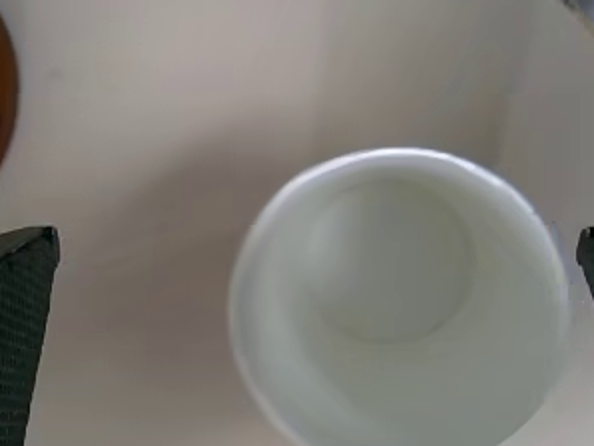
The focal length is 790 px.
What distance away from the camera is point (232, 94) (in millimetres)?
263

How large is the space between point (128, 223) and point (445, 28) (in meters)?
0.125

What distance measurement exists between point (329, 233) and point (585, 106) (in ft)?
0.302

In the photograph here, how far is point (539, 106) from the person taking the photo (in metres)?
0.260

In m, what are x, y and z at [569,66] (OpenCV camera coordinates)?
(0.087, -0.051, 0.259)

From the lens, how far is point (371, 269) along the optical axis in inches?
10.46

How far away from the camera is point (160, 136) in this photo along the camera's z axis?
0.266 m

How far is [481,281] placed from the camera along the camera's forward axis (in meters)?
0.250

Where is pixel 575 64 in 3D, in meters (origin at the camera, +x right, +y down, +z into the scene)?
(0.089, -0.051, 0.259)

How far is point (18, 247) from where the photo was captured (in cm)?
8.9

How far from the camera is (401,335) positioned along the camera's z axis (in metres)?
0.264

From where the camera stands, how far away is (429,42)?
259 mm

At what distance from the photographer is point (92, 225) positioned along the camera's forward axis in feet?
0.887

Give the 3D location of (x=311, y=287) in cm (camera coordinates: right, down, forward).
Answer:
(0.4, 2.2, 26.7)
